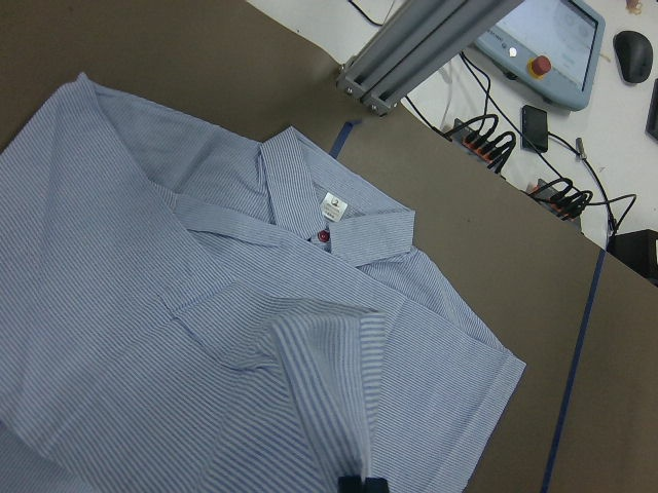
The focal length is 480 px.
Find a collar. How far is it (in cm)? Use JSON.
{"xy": [375, 235], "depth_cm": 50.6}
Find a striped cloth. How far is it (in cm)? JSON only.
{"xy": [145, 216], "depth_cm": 41.7}
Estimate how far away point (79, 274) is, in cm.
38.9
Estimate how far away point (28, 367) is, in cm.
36.4
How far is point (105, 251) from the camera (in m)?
0.400
